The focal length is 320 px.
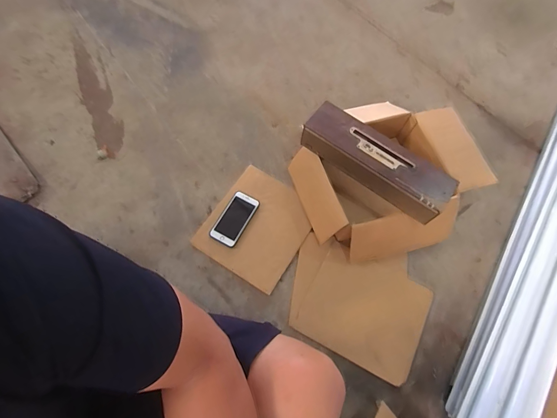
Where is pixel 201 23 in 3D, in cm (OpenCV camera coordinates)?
(-30.1, -72.3, 124.9)

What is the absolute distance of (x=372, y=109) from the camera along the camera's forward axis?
1.005 m

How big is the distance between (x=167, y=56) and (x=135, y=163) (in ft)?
1.411

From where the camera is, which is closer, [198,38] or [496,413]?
[496,413]

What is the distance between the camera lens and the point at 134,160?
989 millimetres

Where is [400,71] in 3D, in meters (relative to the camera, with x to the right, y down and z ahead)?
(0.435, -0.491, 1.144)

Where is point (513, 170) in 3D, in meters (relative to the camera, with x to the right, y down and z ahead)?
(0.765, -0.125, 1.041)

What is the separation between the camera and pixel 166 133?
1010 millimetres

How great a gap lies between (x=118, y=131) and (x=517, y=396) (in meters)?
1.231

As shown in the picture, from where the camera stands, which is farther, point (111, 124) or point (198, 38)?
point (198, 38)

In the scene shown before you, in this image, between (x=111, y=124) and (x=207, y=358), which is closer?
(x=207, y=358)

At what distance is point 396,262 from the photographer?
2.825 feet

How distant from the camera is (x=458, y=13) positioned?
4.355 ft

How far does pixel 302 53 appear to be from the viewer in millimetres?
1211

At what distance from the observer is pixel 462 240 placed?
0.936 metres

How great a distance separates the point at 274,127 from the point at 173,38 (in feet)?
1.826

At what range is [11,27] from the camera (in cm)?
121.4

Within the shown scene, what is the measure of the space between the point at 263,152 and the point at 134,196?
1.345 feet

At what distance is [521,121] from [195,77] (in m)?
1.172

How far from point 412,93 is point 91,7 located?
1288 mm

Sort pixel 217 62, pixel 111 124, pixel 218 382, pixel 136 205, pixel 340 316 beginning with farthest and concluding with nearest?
pixel 217 62, pixel 111 124, pixel 136 205, pixel 340 316, pixel 218 382

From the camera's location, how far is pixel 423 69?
114.9 cm

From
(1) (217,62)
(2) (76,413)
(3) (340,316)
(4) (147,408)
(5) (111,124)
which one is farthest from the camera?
(1) (217,62)
